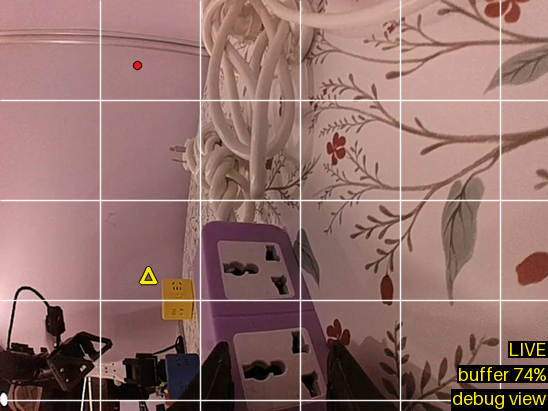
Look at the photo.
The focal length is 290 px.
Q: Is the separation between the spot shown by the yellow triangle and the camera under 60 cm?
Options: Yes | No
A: No
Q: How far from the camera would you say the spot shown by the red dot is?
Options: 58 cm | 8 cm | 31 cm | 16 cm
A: 58 cm
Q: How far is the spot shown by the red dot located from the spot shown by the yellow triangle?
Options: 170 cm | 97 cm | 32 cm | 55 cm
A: 55 cm
